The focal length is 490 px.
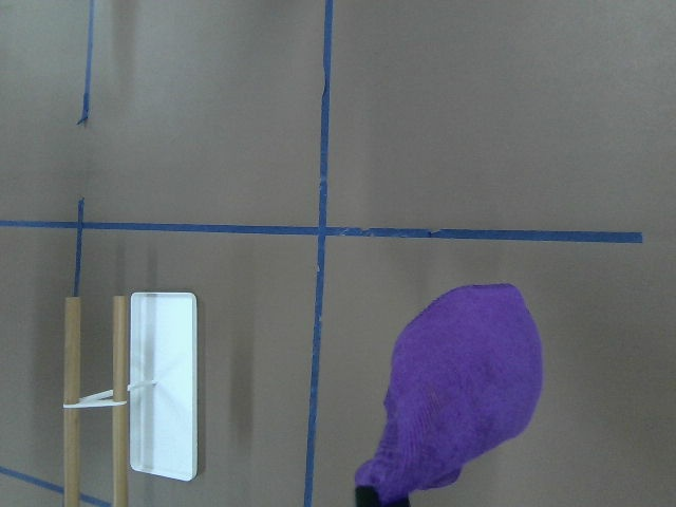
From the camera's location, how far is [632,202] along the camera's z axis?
1.485 feet

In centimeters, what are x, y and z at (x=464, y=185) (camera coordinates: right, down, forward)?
(13.1, -7.0, 51.4)

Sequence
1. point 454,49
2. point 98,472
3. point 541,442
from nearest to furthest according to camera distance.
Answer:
point 541,442 → point 454,49 → point 98,472

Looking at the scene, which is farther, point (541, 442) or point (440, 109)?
point (440, 109)

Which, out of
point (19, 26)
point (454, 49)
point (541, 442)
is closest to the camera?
point (541, 442)

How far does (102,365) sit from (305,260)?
0.364 m

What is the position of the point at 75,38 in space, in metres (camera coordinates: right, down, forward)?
(-0.410, -0.332, 0.756)

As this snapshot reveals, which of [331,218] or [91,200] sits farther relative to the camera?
[91,200]

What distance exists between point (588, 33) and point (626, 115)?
3.54 inches

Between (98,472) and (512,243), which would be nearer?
(512,243)

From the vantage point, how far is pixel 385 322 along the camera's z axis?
0.543 meters

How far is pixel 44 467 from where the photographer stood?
0.755 metres

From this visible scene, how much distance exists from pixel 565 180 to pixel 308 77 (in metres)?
0.315

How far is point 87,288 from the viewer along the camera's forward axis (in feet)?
2.391

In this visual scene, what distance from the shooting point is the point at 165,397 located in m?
0.660

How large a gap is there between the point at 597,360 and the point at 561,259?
0.100m

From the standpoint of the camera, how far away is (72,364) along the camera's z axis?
551 mm

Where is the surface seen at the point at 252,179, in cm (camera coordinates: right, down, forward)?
(-10.9, -9.2, 61.8)

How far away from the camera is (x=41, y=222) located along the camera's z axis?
0.773 meters

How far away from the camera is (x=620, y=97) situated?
0.459 meters

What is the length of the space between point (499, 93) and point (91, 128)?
586mm

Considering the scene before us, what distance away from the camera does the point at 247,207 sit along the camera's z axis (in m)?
0.620

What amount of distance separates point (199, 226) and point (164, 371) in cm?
20.3
